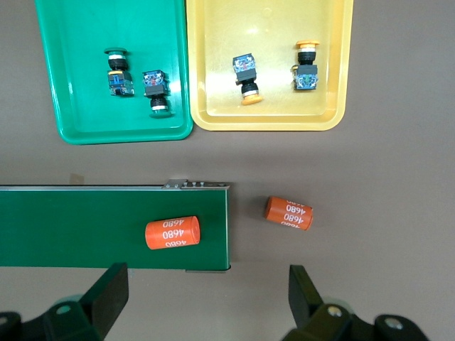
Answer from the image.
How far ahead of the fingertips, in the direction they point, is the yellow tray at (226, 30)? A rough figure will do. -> Along the tool axis, the yellow tray at (226, 30) sits beyond the tool tip by 14 inches.
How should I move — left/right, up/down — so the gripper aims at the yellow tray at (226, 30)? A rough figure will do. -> Along its own axes, the gripper should go toward the yellow tray at (226, 30) by 0 inches to the right and 11 inches up.
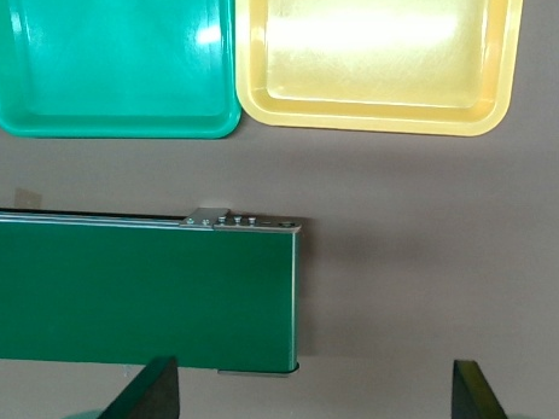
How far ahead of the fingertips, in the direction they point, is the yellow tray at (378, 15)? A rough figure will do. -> Along the tool axis, the yellow tray at (378, 15) sits beyond the tool tip by 13 inches.
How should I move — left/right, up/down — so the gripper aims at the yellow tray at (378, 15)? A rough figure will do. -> Along its own axes, the gripper should go toward the yellow tray at (378, 15) by 2 inches to the right and 8 inches up.
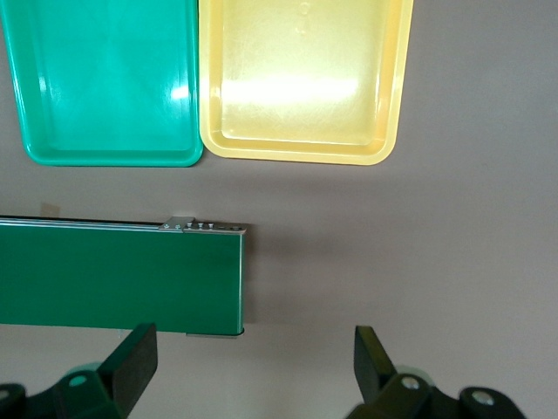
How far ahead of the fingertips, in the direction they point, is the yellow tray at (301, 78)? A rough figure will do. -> Along the tool axis, the yellow tray at (301, 78) sits beyond the tool tip by 13 inches.
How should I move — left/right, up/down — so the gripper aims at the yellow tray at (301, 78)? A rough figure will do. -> Along its own axes, the gripper should go toward the yellow tray at (301, 78) by 2 inches to the right and 8 inches up.
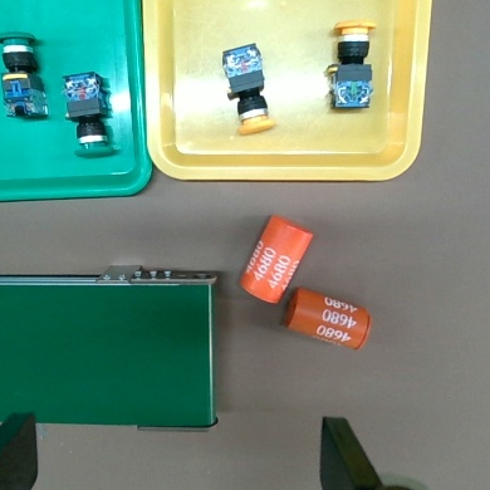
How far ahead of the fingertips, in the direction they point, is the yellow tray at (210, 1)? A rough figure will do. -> Along the tool axis, the yellow tray at (210, 1) sits beyond the tool tip by 14 inches.
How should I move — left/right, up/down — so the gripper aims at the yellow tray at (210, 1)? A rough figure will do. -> Along its own axes, the gripper should go toward the yellow tray at (210, 1) by 0 inches to the right and 11 inches up.
